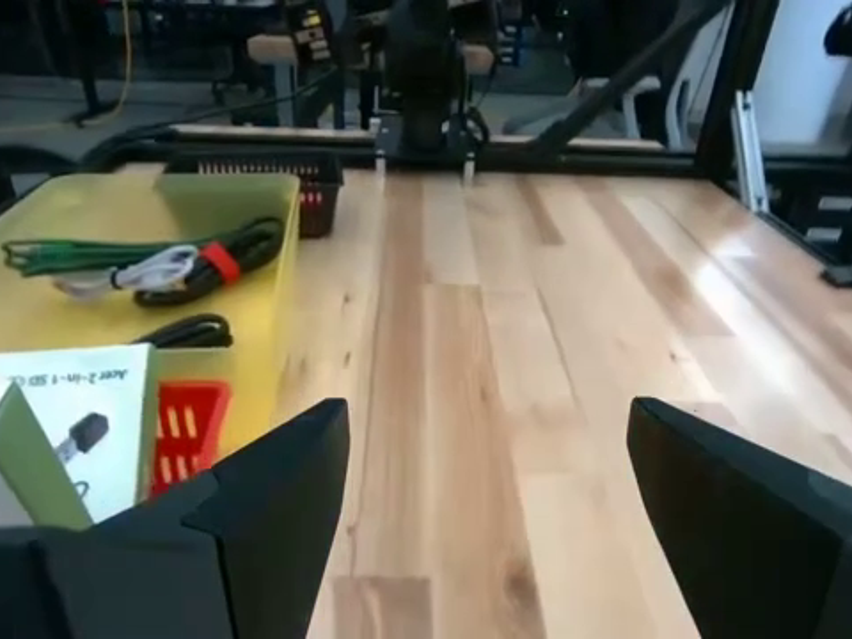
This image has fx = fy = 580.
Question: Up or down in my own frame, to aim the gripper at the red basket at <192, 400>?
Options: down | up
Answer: down

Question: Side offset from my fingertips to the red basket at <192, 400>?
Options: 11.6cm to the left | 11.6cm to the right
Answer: 11.6cm to the left

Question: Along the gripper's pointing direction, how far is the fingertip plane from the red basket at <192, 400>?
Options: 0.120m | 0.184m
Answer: 0.120m

